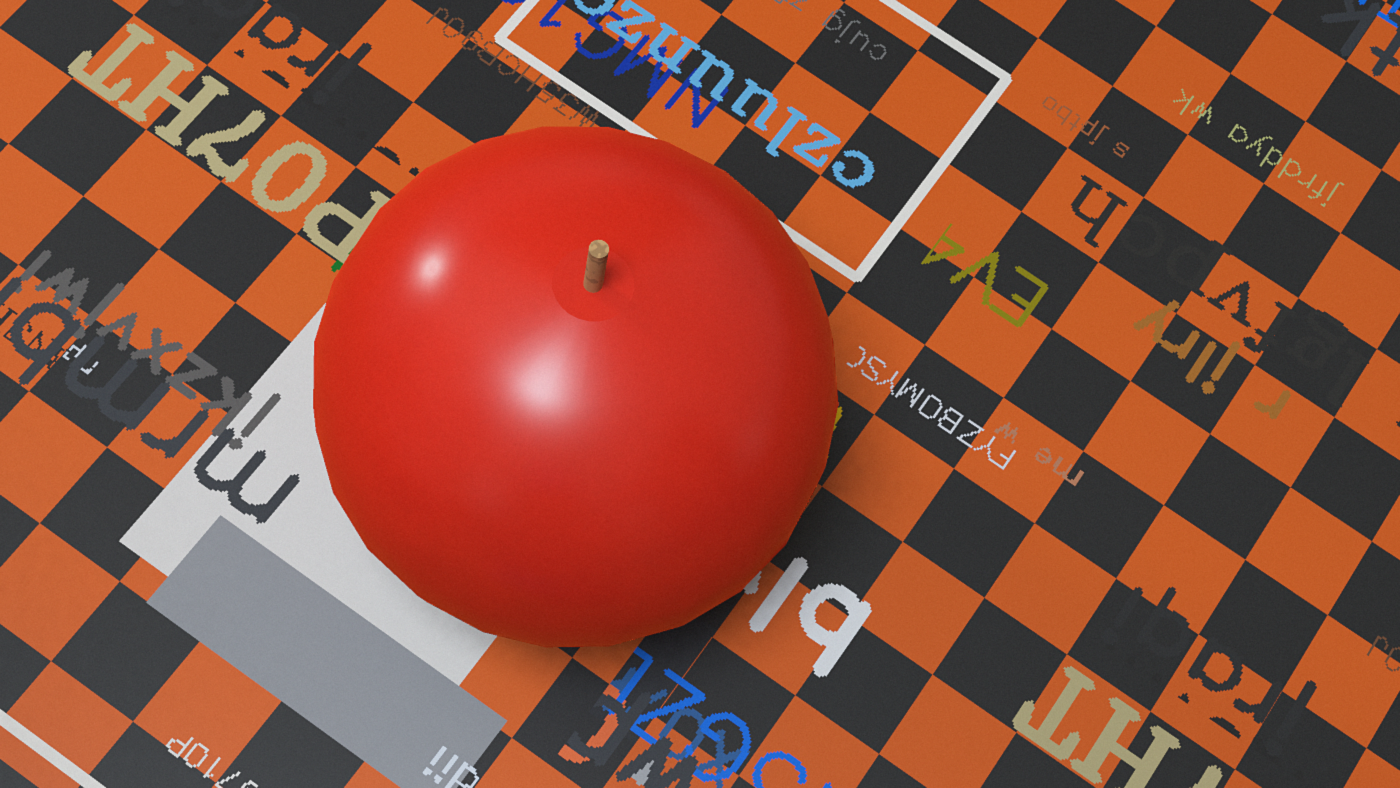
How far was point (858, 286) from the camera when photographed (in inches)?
14.79

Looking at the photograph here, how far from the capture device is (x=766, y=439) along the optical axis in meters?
0.302

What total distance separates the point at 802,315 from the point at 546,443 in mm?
41

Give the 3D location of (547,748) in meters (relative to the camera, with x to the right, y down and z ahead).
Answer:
(-0.022, 0.052, 0.341)

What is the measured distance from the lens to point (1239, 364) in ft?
1.241

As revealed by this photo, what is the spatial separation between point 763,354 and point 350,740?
0.089 metres

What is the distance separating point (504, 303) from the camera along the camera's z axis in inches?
11.60

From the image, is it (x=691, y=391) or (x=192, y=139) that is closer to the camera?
(x=691, y=391)

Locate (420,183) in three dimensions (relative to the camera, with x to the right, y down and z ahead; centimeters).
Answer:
(-3.8, -2.9, 31.4)

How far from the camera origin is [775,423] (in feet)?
0.996

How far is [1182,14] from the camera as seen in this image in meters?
0.403

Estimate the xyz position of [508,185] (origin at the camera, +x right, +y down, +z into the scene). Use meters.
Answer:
(-0.025, -0.027, 0.304)

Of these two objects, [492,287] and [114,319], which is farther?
[114,319]

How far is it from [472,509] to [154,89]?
0.118 m

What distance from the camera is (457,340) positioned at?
0.295m

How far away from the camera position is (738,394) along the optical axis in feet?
0.980

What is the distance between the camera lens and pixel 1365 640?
0.362m

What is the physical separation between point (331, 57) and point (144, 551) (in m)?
0.089
